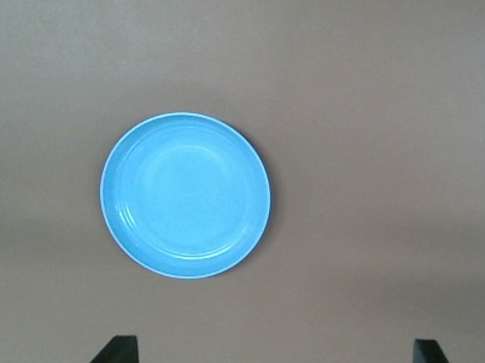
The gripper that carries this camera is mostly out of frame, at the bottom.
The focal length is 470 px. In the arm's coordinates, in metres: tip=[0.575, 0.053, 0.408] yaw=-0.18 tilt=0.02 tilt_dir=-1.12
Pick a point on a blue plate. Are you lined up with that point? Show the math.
Blue plate: at (185, 187)
Spot straight below the gripper: (294, 182)
Gap right in the picture ~ -0.131 m
Gap up in the picture ~ -0.002 m
Picture right, in the arm's axes = (cos(yaw), sin(yaw)) = (cos(-0.18), sin(-0.18)) = (0.984, -0.179)
Picture up, in the arm's axes = (-sin(yaw), cos(yaw)) = (0.179, 0.984)
Move = gap right * picture right + gap up * picture up = -0.131 * (0.984, -0.179) + (-0.002) * (0.179, 0.984) = (-0.129, 0.021) m
Goal = tip + move = (0.575, 0.053) + (-0.129, 0.021) = (0.446, 0.074) m
Distance to move = sqrt((-0.129)**2 + 0.021**2) = 0.131 m
Lined up (within 0.02 m)? 0.131 >= 0.02, so no
